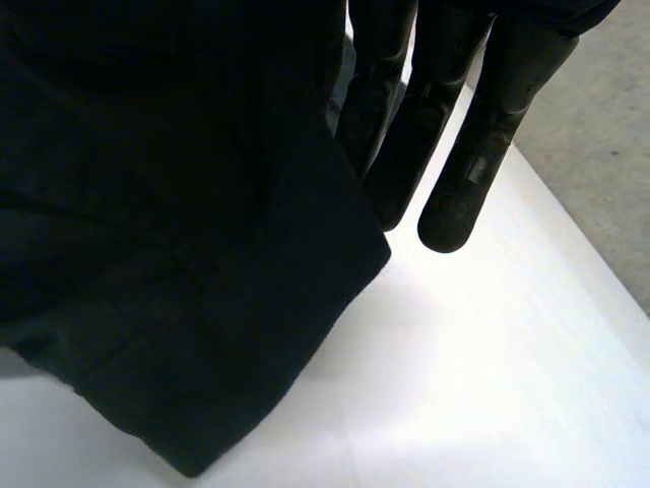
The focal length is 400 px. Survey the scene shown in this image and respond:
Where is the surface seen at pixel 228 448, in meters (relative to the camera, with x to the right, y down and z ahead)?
(-0.031, 0.069, 0.132)

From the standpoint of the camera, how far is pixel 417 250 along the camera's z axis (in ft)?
0.913

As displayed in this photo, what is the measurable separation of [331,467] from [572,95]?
72.3cm

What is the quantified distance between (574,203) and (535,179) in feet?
0.222

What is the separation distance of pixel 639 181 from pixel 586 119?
13.2 cm

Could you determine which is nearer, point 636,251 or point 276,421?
point 276,421

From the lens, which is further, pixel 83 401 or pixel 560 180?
pixel 560 180

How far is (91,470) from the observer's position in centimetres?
11.2

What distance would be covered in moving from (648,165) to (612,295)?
0.206 metres

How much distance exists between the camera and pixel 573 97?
0.649m

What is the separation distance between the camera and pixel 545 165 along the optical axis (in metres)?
0.667

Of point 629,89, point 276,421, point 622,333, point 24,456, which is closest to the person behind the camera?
point 24,456

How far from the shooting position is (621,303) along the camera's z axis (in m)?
0.484

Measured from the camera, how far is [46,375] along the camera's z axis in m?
0.120

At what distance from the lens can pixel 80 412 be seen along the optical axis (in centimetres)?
11.9

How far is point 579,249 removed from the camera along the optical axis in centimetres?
52.5

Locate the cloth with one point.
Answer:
[184, 255]

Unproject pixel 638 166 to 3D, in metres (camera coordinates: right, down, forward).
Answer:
(0.447, -0.105, 0.558)
